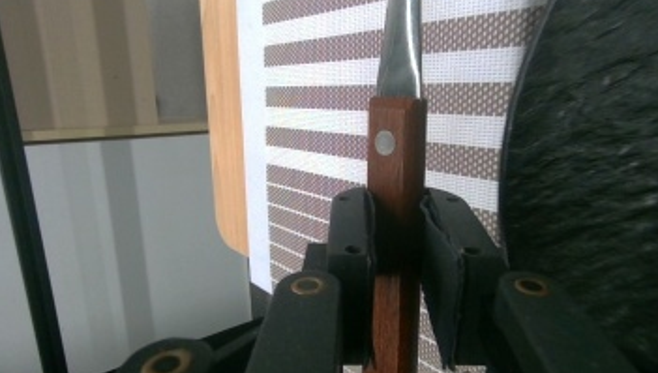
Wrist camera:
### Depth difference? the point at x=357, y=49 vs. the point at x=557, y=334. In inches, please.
About 5.1in

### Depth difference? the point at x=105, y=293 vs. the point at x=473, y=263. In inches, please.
About 44.0in

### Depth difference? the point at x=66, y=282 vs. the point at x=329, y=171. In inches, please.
About 36.4in

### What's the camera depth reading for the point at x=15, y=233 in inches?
About 32.1in

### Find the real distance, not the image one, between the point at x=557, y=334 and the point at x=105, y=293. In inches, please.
About 53.1in

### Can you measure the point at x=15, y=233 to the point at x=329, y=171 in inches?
About 33.8in

